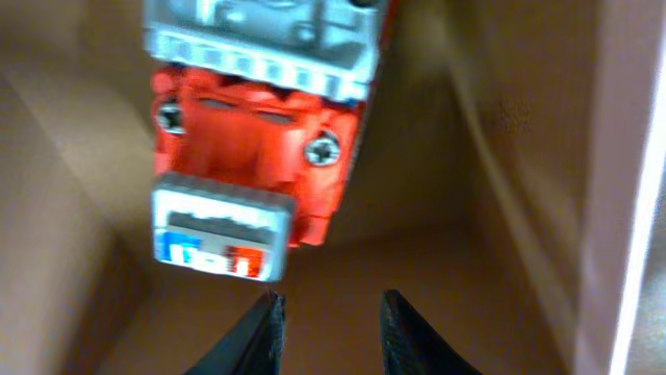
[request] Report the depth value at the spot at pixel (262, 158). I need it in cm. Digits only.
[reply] 8.5
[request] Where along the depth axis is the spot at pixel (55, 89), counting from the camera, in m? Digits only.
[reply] 0.144
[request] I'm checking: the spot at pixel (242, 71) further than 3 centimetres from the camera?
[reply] Yes.
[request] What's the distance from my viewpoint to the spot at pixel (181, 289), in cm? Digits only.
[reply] 19.0
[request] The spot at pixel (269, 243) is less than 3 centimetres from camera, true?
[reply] No.
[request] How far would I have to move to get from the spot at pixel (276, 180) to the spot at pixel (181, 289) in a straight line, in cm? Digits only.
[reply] 13.8
